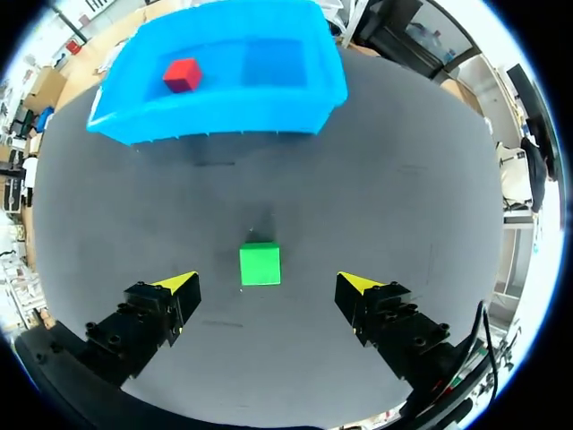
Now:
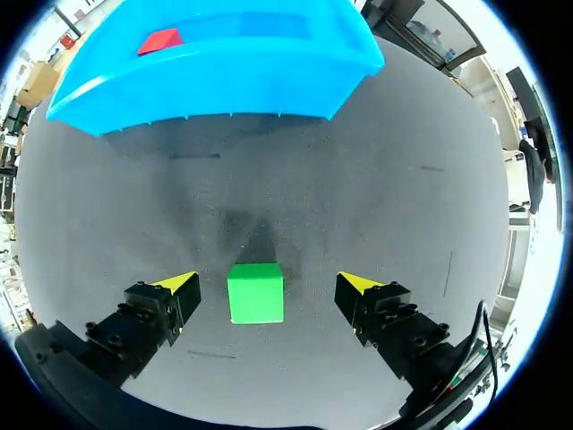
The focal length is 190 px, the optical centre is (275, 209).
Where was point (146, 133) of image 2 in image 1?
[173, 144]
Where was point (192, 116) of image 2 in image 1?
[211, 132]
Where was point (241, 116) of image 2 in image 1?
[249, 134]
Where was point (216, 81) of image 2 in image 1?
[229, 110]
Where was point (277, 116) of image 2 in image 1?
[275, 132]
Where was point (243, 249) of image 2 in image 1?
[251, 234]
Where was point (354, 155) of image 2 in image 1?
[338, 161]
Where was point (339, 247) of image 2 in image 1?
[326, 234]
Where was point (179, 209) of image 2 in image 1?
[202, 204]
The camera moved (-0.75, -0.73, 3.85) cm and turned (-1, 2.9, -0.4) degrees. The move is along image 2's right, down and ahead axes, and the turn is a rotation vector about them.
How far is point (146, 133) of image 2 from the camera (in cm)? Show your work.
In image 1: (173, 144)
Lens distortion: too large to triangulate
Depth ≈ 11.2 cm
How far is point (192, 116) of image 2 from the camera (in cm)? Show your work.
In image 1: (211, 132)
Lens distortion: too large to triangulate
Depth ≈ 11.5 cm
